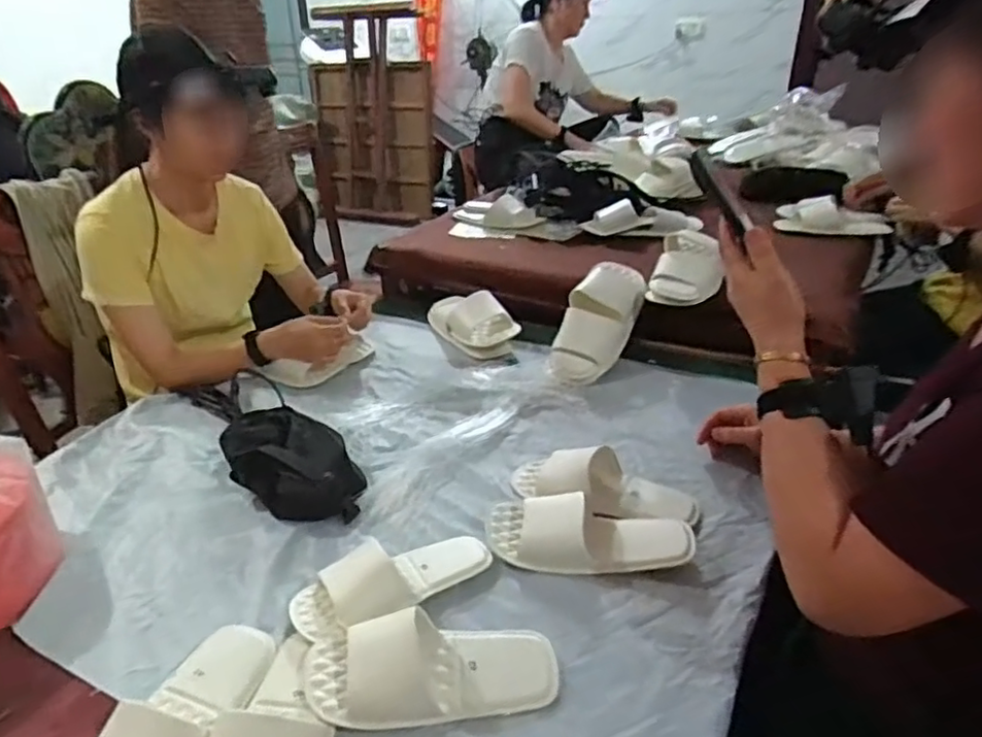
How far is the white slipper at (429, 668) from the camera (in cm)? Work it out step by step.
Edge pixels: (301, 680), (554, 650)
Real size across the line of sight ≈ 24.0 cm
Size in pixels = √((554 − 301)² + (680 − 650)²) = 255 px
Focal length ≈ 660 px
Depth = focal length × real size / size in pixels = 660 × 24.0 / 255 = 62.1 cm
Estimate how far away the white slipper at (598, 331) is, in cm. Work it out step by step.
Edge pixels: (621, 264), (570, 385)
Real size across the line of sight ≈ 22.8 cm
Size in pixels = √((621 − 570)² + (385 − 264)²) = 131 px
Depth = focal length × real size / size in pixels = 660 × 22.8 / 131 = 114.9 cm
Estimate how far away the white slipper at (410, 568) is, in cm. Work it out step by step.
Edge pixels: (290, 623), (484, 543)
Real size across the line of sight ≈ 22.9 cm
Size in pixels = √((484 − 290)² + (623 − 543)²) = 210 px
Depth = focal length × real size / size in pixels = 660 × 22.9 / 210 = 72.0 cm
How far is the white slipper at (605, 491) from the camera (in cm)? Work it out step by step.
Edge pixels: (513, 473), (699, 518)
Real size across the line of sight ≈ 24.7 cm
Size in pixels = √((699 − 513)² + (518 − 473)²) = 191 px
Depth = focal length × real size / size in pixels = 660 × 24.7 / 191 = 85.4 cm
